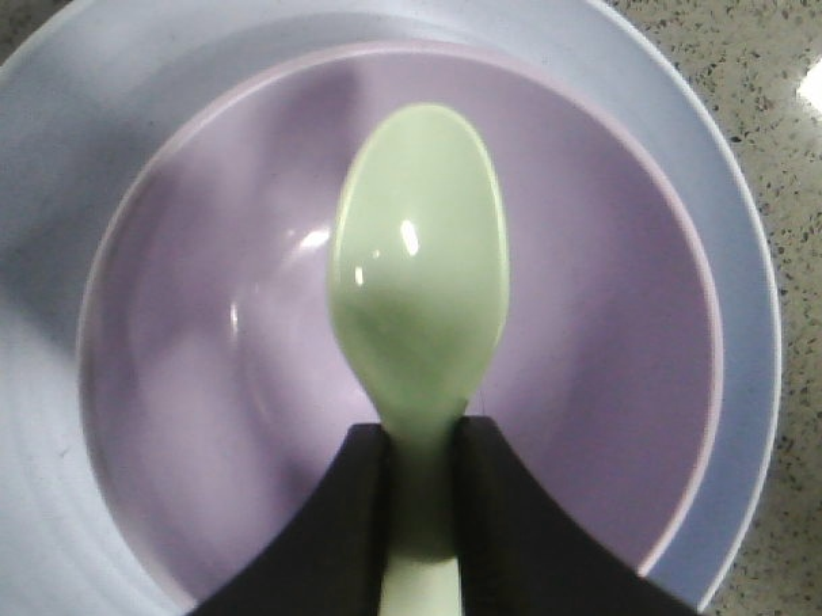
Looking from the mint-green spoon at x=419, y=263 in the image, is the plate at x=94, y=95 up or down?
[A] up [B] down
A
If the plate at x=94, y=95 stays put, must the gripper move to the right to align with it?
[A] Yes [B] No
B
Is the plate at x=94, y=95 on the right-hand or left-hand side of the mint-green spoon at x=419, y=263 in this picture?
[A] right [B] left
B
